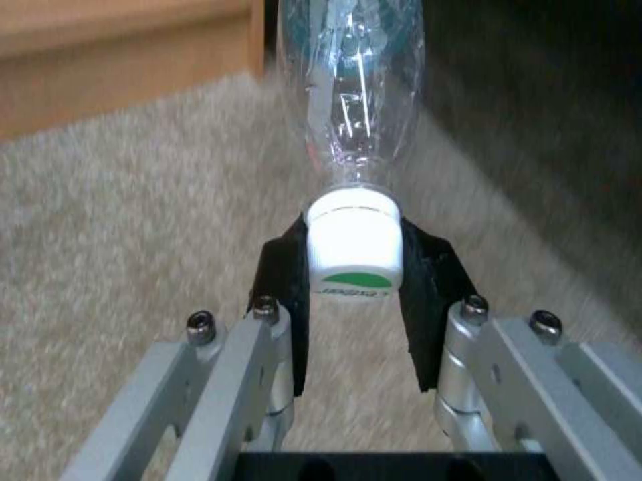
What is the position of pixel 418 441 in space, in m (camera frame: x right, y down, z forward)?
(0.062, 0.094, 0.205)

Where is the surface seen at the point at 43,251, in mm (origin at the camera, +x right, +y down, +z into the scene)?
(-195, 4, 227)

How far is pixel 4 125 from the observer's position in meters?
0.260

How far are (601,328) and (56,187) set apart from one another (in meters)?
0.434

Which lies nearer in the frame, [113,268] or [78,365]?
[78,365]

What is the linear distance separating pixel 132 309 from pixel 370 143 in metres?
0.187

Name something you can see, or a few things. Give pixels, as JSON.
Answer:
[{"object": "clear bottle", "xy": [351, 87]}]

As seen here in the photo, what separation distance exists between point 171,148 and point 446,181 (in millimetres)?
250

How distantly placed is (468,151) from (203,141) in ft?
0.834

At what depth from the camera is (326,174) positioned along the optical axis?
0.115m

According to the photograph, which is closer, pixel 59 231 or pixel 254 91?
pixel 59 231

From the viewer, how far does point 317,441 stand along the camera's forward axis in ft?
0.646

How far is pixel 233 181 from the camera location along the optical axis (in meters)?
0.280

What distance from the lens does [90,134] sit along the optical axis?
0.282m

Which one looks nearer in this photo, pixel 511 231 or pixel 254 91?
pixel 511 231

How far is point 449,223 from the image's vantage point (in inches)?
11.02

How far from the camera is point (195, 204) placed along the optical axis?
0.863 feet

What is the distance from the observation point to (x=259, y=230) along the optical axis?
0.850 feet
